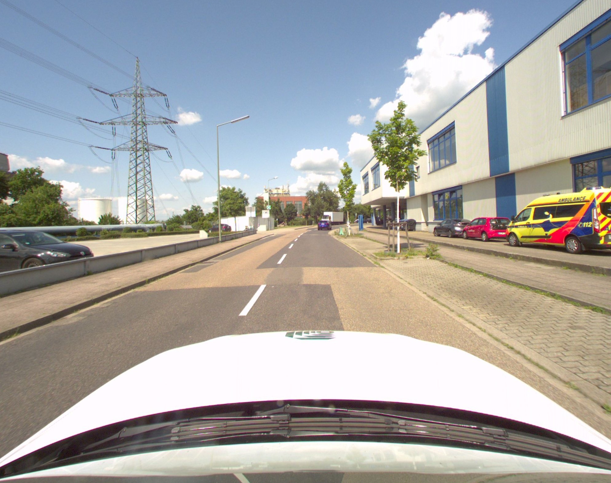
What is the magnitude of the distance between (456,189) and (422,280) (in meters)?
21.1

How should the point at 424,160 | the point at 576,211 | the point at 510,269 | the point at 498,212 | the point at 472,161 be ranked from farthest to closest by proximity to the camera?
the point at 424,160 > the point at 472,161 > the point at 498,212 > the point at 576,211 > the point at 510,269

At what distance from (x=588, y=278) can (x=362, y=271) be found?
4.82 meters

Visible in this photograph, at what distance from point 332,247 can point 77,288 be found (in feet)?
39.5

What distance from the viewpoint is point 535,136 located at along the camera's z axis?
50.7 feet

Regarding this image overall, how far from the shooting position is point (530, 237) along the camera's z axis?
43.8ft

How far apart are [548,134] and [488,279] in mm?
12416

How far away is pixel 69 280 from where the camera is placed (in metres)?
7.55

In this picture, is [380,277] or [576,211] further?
[576,211]

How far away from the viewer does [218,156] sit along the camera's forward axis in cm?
2111

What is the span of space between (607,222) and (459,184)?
1439 cm

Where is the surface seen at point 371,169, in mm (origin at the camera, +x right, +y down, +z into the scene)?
(10188, -10995, 45479)

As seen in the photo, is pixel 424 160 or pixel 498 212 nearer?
pixel 498 212

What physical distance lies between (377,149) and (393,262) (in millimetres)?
4940

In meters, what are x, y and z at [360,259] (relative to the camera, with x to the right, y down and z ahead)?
(2.06, 0.66, 11.33)

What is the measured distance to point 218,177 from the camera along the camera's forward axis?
21.2 metres

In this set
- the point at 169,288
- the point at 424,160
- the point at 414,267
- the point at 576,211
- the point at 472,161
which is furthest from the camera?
the point at 424,160

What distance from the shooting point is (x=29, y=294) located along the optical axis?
615 cm

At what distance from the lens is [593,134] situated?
12.2m

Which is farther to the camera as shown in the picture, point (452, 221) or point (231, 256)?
point (452, 221)

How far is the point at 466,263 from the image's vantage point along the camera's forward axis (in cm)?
895

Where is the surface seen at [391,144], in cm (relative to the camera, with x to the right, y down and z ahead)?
(350, -392, 1195)

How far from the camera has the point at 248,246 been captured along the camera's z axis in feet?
61.3
